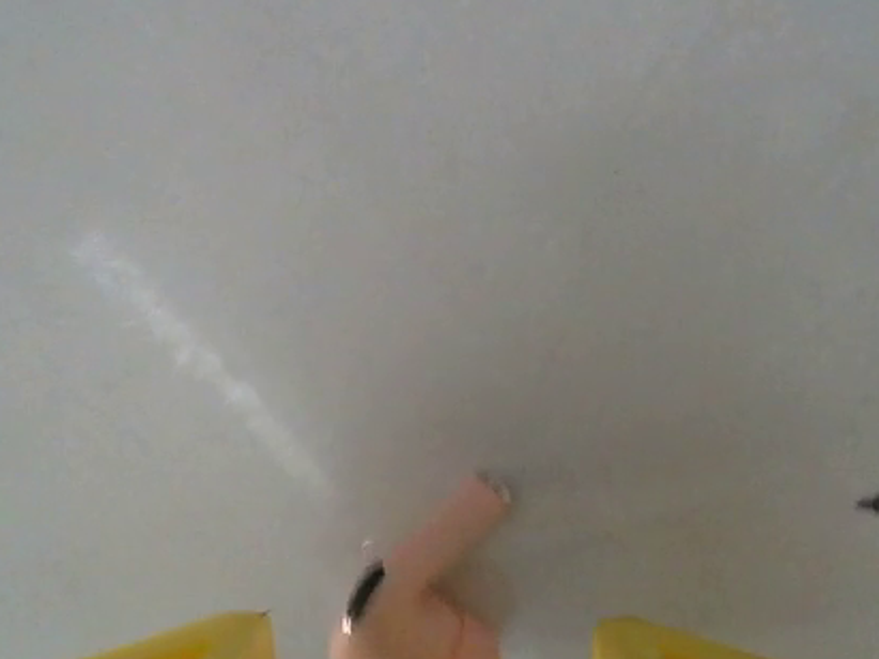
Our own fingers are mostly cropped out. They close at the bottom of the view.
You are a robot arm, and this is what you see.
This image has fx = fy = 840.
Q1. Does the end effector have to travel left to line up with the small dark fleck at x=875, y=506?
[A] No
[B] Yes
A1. [A]

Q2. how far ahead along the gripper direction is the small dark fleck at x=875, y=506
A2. 13 millimetres

